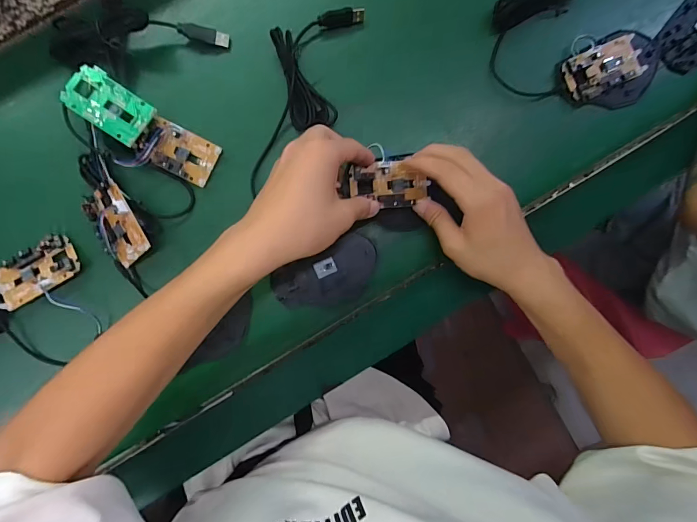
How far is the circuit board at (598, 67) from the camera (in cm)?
38.6
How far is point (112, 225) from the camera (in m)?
0.347
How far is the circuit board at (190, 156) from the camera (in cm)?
36.9
